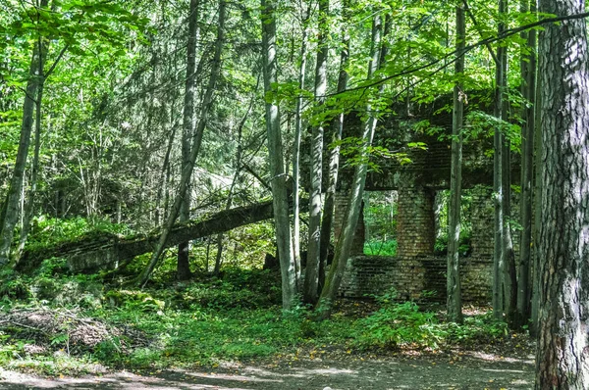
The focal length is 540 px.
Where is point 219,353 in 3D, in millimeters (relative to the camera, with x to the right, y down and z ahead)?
(-1188, 2508, 8586)

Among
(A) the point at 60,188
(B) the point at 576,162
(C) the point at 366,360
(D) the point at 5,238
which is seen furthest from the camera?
(A) the point at 60,188

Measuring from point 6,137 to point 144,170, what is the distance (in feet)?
14.0

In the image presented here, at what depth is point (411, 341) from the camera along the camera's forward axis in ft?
28.1

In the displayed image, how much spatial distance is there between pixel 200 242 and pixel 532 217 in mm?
13826

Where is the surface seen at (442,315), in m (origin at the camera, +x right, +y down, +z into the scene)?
(3.09, 2.52, 11.37)

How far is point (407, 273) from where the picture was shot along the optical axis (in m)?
13.2

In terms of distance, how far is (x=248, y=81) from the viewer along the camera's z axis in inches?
642

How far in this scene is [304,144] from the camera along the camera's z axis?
14.4m

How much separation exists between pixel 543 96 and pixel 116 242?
12273mm

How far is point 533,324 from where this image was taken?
8750 millimetres

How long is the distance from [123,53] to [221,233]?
10.3 m

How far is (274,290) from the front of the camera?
14.1 meters

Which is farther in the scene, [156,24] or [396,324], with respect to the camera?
[156,24]

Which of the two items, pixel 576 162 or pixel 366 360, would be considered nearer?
pixel 576 162

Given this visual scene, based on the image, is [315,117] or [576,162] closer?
[576,162]

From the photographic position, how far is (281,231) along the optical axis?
11.3 meters

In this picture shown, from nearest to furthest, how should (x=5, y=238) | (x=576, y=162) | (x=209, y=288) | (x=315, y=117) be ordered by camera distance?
1. (x=576, y=162)
2. (x=315, y=117)
3. (x=5, y=238)
4. (x=209, y=288)

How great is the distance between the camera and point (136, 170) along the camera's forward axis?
16750 millimetres

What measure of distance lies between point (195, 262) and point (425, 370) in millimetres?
12523

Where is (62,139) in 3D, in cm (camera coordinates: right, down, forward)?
(-749, -179, 1752)

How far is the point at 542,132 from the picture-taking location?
180 inches

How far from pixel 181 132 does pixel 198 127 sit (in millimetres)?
4465
